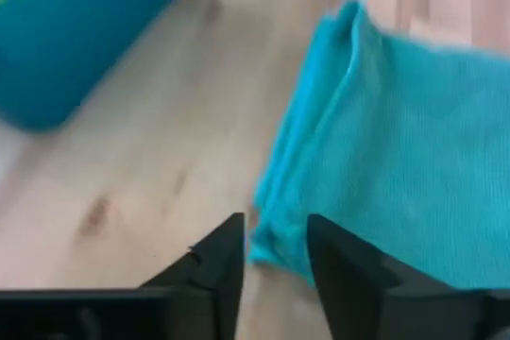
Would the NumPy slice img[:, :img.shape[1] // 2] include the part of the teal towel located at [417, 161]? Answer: no
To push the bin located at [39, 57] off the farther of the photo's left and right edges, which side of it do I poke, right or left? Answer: left
